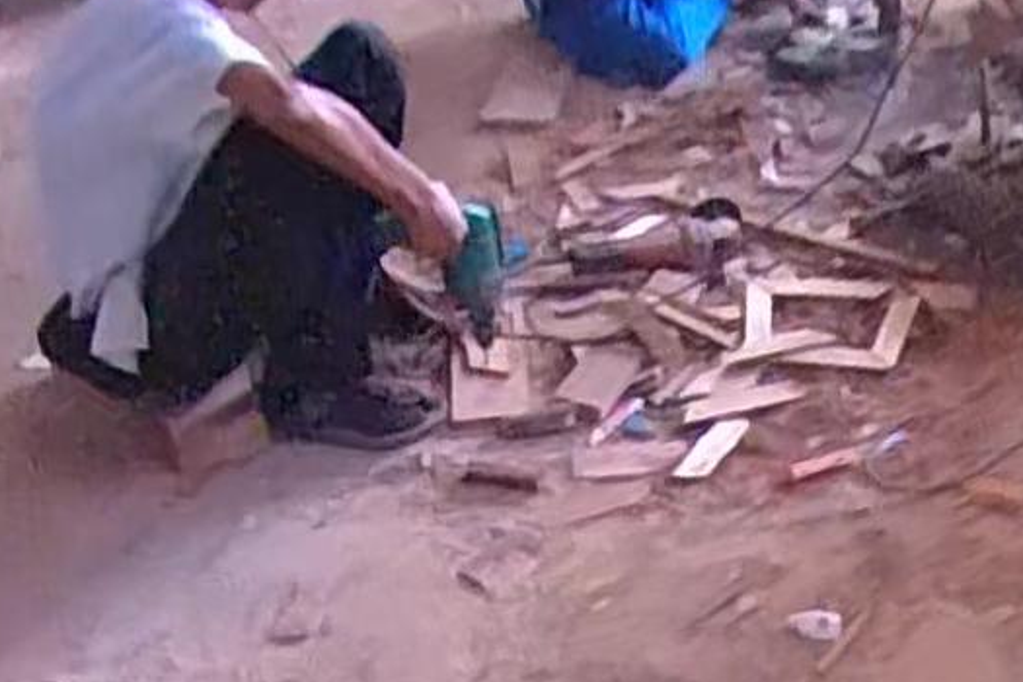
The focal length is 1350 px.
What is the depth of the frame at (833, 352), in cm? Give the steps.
Endpoints: (745, 305), (918, 311)
Physical size ≈ 24.8 cm
Apparent size = √((918 − 745)² + (311 − 305)²) = 173 px
Distance = focal length × physical size / apparent size = 1350 × 24.8 / 173 = 193.5 cm
